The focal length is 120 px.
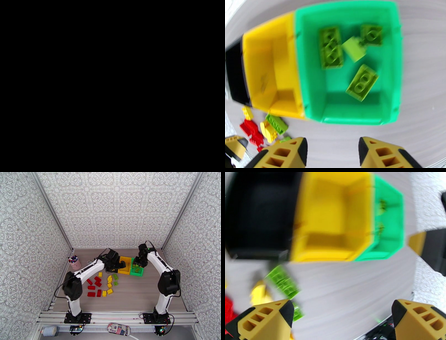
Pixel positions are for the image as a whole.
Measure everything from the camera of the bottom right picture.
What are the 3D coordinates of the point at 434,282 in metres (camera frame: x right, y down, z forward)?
(0.531, 0.160, 0.450)

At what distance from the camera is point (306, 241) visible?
209 millimetres

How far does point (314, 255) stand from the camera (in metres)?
0.181

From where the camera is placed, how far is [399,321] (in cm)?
7.4

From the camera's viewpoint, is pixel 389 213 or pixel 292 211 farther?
pixel 389 213

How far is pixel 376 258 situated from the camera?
0.882 feet

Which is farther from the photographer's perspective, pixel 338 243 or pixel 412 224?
pixel 412 224

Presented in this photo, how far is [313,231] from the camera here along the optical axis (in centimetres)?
21.5

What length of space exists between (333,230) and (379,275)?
20.8 cm

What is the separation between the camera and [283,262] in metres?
0.196

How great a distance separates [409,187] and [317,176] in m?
0.479

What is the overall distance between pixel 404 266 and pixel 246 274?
52.9 centimetres

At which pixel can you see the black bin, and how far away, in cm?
[258, 213], 15.5 cm

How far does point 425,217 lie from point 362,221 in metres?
0.498

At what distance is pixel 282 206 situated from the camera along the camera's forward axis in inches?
6.95

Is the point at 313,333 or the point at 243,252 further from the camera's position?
the point at 313,333

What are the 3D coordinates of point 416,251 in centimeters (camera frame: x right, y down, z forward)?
(10.6, -0.3, 13.2)

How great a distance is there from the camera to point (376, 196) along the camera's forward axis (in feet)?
0.608
